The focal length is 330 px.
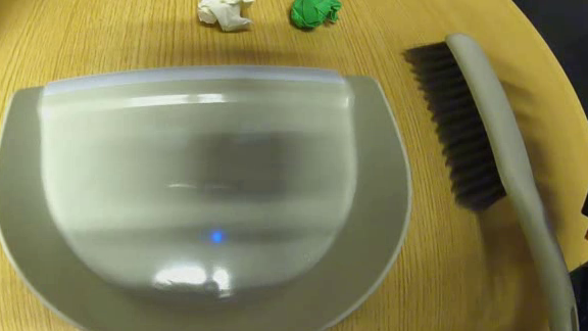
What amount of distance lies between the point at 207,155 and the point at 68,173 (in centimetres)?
6.5

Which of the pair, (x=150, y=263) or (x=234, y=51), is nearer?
(x=150, y=263)

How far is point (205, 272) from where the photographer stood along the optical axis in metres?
0.127

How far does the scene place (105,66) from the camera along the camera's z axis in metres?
0.153

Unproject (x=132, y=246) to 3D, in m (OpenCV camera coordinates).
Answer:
(-0.068, 0.038, 0.121)

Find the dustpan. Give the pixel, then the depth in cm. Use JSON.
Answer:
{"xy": [201, 184], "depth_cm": 13.5}

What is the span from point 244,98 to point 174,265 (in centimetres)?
8.8

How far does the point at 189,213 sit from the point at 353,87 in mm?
107

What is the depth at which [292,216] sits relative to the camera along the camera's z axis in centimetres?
14.3

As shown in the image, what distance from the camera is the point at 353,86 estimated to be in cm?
16.3

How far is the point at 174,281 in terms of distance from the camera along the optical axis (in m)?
0.121

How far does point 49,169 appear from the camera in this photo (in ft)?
0.383

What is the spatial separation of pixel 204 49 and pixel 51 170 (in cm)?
11.1

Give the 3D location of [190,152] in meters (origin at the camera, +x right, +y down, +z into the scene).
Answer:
(-0.044, -0.007, 0.134)

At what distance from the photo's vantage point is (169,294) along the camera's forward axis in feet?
0.387

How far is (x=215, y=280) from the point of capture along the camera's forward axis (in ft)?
0.415

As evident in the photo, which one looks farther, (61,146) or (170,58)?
(170,58)
